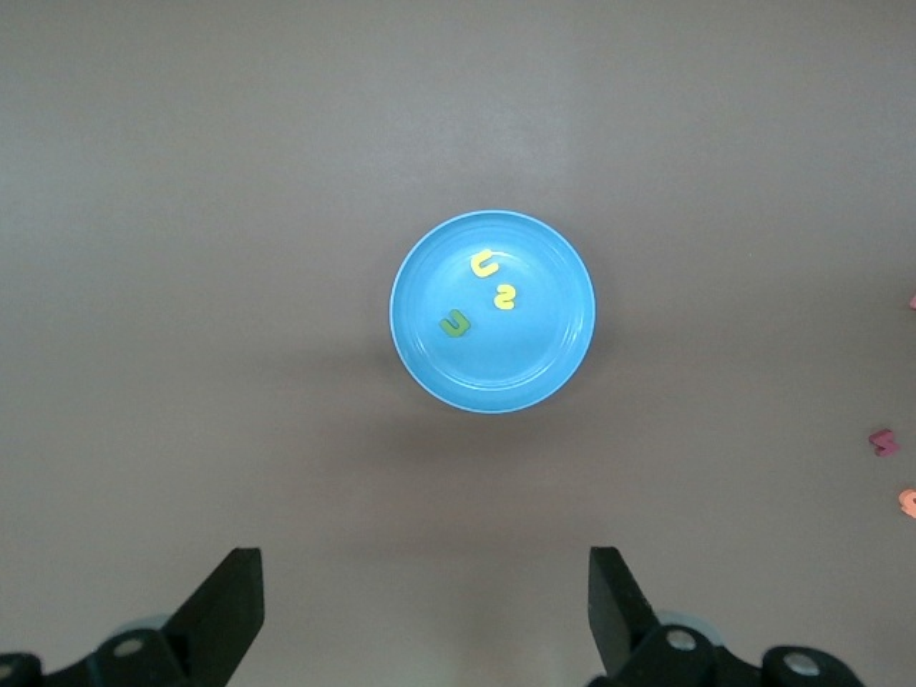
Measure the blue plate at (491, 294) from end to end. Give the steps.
Real size: about 19.7 cm
Opposite edges: (390, 312), (594, 312)
Size in the image = 594 - 390 = 204 px
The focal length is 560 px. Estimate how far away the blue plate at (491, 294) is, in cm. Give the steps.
Distance from the camera = focal length * real size / size in the image = 560 * 19.7 / 204 = 54.1 cm
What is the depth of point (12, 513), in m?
0.602
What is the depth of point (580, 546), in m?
0.609
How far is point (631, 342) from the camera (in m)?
0.562
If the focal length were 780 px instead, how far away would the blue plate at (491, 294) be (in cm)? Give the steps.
Distance from the camera = focal length * real size / size in the image = 780 * 19.7 / 204 = 75.3 cm
